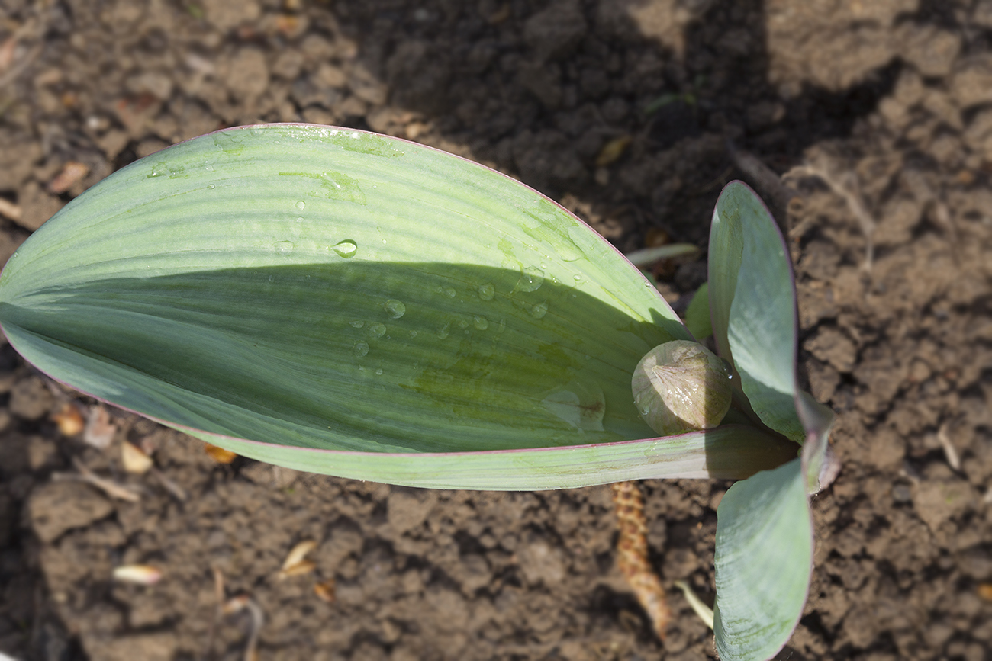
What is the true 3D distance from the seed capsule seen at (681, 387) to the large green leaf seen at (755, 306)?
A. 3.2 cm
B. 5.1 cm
A. 3.2 cm

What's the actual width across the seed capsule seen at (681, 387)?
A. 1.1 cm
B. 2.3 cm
B. 2.3 cm

